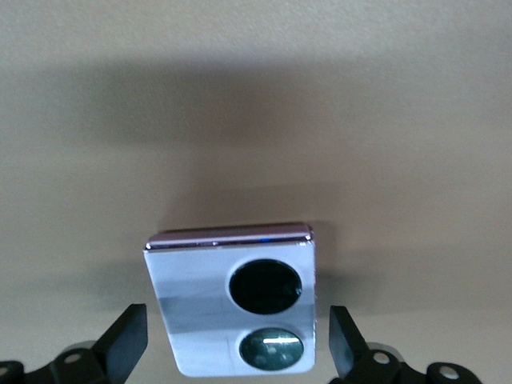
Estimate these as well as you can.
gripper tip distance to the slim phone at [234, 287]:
4 cm
